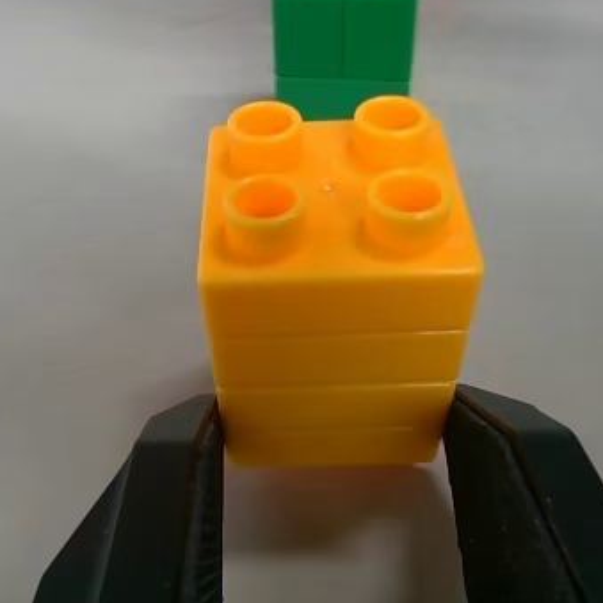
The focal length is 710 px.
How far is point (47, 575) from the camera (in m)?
0.066
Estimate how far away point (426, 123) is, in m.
0.089
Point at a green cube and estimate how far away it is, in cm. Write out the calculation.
Pixel: (353, 18)
Endpoints: (273, 34), (415, 34)
Size in pixels = 415 - 273 = 142 px
Physical size ≈ 3.2 cm
Depth = focal length · physical size / size in pixels = 710 · 3.2 / 142 = 16.0 cm
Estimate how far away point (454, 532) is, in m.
0.096
